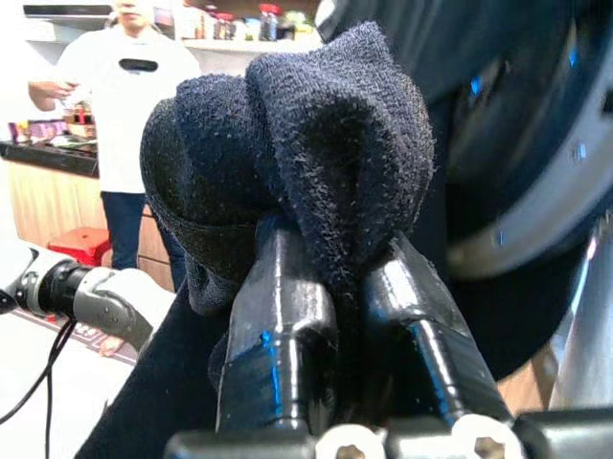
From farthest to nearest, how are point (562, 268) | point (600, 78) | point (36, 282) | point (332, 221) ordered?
point (36, 282)
point (562, 268)
point (600, 78)
point (332, 221)

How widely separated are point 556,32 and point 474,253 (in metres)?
0.16

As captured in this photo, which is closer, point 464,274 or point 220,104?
point 220,104

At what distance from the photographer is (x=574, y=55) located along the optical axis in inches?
9.38

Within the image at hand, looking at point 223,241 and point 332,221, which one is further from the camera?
point 223,241

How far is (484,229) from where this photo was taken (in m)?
0.30

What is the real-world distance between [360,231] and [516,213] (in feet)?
0.88

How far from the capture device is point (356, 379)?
2.57 inches

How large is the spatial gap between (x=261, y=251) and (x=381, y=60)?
1.73 inches

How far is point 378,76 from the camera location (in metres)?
0.07

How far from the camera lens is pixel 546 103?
0.26 m

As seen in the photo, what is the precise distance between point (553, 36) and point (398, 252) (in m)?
0.26

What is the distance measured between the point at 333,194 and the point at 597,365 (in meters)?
0.31

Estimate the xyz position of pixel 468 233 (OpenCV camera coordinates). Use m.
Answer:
(0.129, 0.006, 0.307)

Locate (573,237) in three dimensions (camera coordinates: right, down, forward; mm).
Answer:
(182, 8, 263)

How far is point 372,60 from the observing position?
7.5cm

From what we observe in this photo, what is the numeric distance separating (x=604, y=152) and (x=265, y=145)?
0.831 ft

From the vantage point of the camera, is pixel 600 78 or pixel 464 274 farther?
pixel 464 274

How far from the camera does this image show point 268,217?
0.08m

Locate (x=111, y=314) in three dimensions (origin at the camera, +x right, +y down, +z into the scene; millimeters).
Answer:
(-173, 78, 342)

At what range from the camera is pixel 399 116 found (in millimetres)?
67

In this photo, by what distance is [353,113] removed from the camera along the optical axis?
0.205 feet

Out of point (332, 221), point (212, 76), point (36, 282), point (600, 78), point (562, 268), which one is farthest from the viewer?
point (36, 282)
